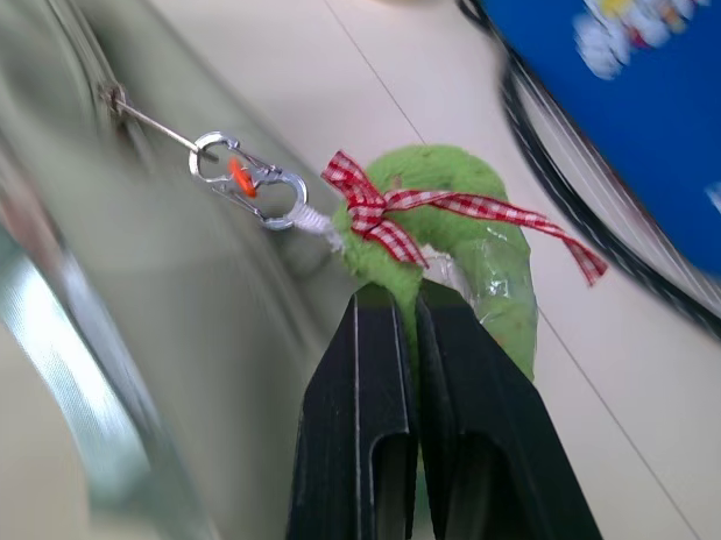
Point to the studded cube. I can't answer that: there isn't a studded cube in the photo.
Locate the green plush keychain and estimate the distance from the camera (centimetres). 475,261, 10.9 centimetres
